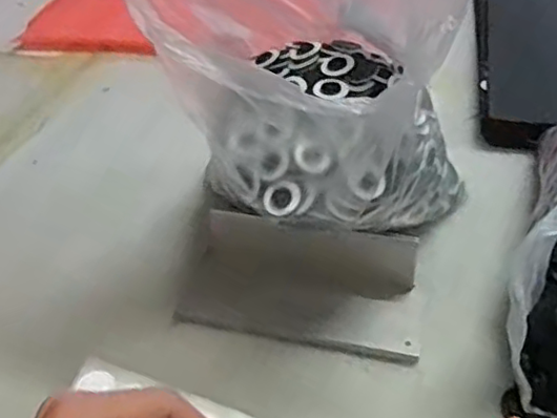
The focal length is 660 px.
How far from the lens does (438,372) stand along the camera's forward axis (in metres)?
0.498

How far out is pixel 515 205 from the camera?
2.075 feet

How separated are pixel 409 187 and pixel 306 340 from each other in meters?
0.149

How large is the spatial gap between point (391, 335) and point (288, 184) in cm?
15.0

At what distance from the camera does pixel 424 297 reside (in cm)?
54.1

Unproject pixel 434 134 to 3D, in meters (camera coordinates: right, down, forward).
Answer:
(0.124, -0.059, 0.514)

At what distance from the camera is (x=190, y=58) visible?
0.406m

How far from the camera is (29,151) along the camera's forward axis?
72.9cm

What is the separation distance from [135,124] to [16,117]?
0.478 ft

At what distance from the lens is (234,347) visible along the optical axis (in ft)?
1.776

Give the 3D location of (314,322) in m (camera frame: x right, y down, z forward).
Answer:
(0.030, 0.091, 0.541)

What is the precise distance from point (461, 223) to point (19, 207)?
0.427 meters

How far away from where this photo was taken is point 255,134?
0.492 meters

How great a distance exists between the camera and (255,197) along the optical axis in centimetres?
48.4

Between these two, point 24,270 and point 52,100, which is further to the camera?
point 52,100

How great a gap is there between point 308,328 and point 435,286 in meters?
0.111

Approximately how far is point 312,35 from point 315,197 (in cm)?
19.0

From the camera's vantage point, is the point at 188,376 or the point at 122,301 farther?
the point at 122,301

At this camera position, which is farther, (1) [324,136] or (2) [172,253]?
(2) [172,253]

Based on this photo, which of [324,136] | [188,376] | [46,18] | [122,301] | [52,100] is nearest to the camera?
[324,136]

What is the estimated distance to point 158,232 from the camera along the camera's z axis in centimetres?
62.8

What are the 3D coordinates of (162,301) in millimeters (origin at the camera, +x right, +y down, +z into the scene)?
(-97, 77, 570)

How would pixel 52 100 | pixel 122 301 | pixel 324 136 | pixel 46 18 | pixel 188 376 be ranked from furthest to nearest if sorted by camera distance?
pixel 46 18
pixel 52 100
pixel 122 301
pixel 188 376
pixel 324 136
